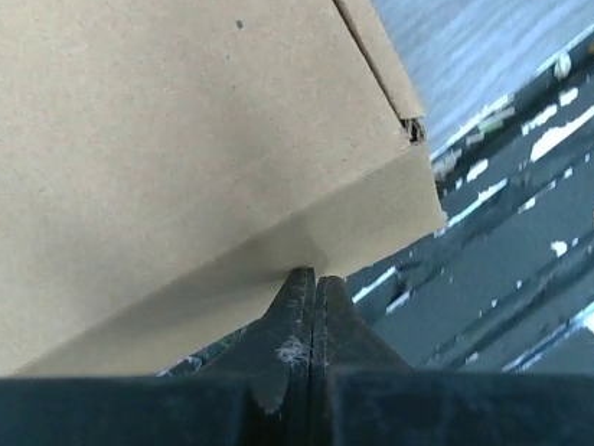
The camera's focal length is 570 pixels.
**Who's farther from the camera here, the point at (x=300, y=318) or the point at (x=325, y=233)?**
The point at (x=325, y=233).

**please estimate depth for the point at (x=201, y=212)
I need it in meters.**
0.122 metres.

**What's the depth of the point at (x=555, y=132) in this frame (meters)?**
0.168 metres.

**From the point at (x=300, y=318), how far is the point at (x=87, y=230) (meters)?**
0.050 metres.

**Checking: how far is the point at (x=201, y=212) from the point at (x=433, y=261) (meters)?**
0.084 metres.

